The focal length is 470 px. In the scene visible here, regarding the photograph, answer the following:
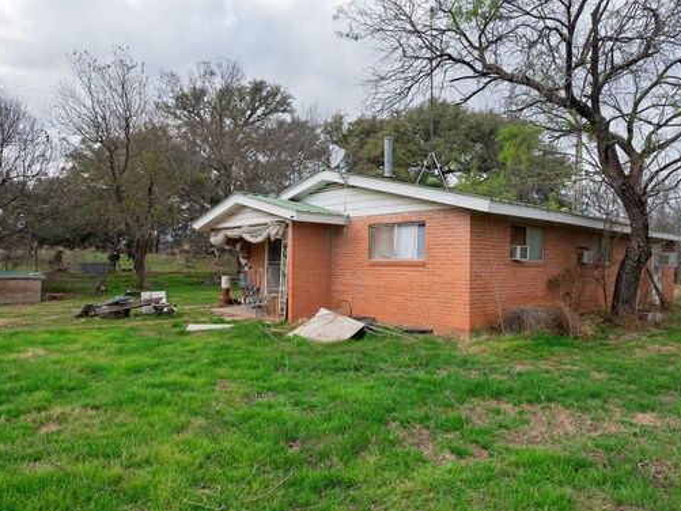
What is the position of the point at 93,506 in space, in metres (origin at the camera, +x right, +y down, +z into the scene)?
(-1.48, 1.50, 2.84)

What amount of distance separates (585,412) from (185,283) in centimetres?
2211

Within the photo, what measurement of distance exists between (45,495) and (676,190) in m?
12.1

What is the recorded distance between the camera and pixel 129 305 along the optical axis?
472 inches

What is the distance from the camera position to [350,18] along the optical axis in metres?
10.5

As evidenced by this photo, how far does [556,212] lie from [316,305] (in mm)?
5748

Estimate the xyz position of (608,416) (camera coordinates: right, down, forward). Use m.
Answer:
(2.61, 1.57, 4.62)

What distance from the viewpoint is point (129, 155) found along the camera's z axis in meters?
21.0

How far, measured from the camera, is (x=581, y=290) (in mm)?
12119

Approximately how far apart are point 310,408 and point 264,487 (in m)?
1.61

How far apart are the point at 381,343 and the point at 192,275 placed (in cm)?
2033

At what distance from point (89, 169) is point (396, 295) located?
707 inches

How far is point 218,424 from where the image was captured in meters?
4.17

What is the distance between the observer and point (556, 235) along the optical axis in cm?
1131

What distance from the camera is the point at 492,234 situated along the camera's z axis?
9409mm

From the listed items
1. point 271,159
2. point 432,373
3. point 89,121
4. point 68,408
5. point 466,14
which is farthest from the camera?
point 271,159

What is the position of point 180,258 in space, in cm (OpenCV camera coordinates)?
(-1033, 22, 3064)

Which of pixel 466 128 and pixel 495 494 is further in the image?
pixel 466 128

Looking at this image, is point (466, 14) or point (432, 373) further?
point (466, 14)

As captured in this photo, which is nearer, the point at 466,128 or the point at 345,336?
the point at 345,336

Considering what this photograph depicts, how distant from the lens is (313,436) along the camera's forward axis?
12.9 feet

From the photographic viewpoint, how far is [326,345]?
7.82 metres

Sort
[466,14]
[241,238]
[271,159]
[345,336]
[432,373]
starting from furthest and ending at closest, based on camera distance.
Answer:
[271,159], [241,238], [466,14], [345,336], [432,373]
